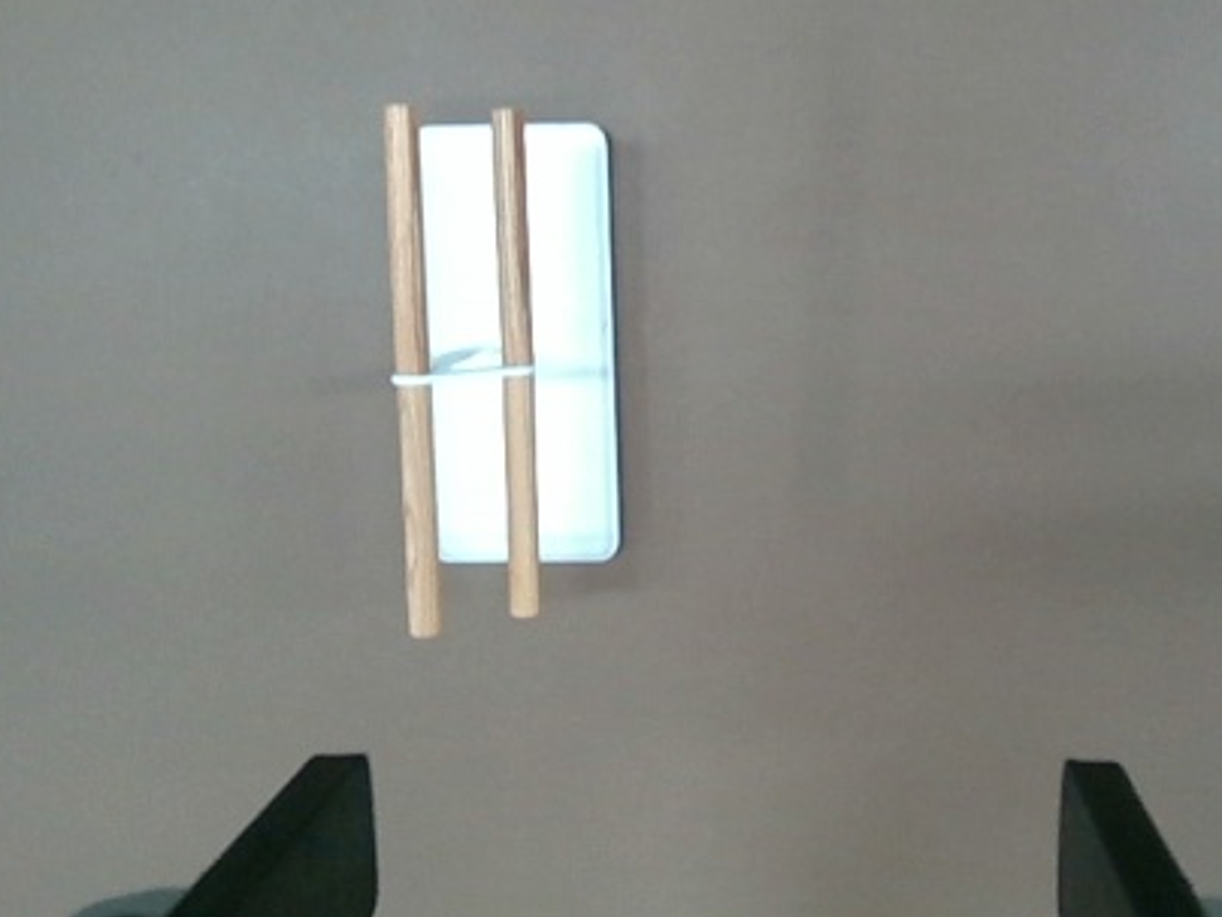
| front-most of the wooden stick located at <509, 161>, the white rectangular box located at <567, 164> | The wooden stick |
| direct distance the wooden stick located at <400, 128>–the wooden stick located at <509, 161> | 1.9 inches |
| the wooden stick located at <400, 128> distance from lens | 20.2 inches |
